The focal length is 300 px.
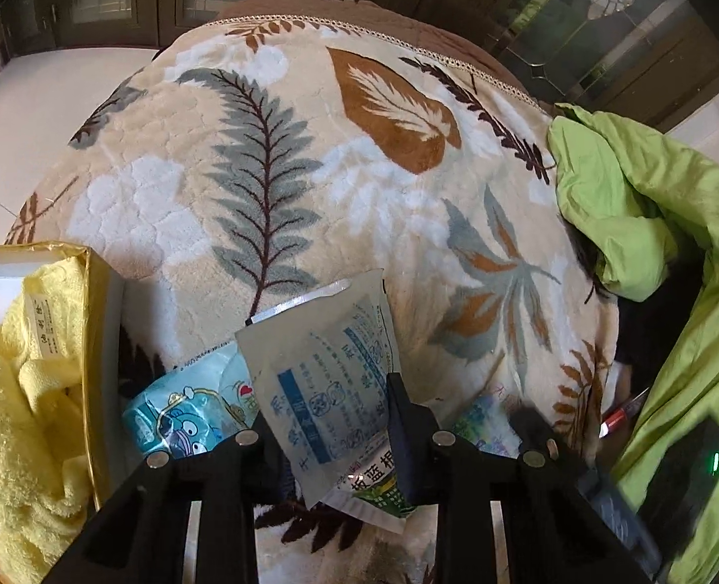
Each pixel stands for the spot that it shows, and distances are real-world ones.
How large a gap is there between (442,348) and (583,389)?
7.37 inches

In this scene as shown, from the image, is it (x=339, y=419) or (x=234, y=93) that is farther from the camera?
(x=234, y=93)

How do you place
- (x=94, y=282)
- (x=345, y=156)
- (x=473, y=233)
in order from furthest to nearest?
(x=473, y=233)
(x=345, y=156)
(x=94, y=282)

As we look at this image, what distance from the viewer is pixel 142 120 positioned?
155mm

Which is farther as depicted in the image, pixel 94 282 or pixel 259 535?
pixel 259 535

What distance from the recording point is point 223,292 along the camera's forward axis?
0.151 m

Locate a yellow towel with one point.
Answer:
[23, 412]

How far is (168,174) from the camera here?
0.501ft

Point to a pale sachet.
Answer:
(322,363)

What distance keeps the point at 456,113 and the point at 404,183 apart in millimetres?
145

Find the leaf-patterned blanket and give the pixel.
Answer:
[299, 165]

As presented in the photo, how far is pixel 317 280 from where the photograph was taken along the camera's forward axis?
169 mm

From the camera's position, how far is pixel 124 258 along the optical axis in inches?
5.25

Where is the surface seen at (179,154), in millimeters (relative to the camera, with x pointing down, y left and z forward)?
(-91, 116, 158)

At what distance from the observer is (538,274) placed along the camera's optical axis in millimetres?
241

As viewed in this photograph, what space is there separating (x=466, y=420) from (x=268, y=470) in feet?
0.454

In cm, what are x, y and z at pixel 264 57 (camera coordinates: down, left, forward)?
(-21.2, 8.1, 20.3)

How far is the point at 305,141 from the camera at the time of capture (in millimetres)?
190

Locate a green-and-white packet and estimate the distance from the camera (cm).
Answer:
[374, 498], 13.6 cm

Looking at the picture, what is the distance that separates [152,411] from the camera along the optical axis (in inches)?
4.23

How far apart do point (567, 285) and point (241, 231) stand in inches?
11.62

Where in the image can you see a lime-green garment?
(645, 205)

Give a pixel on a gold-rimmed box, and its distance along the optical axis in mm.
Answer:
[95,313], 91 mm
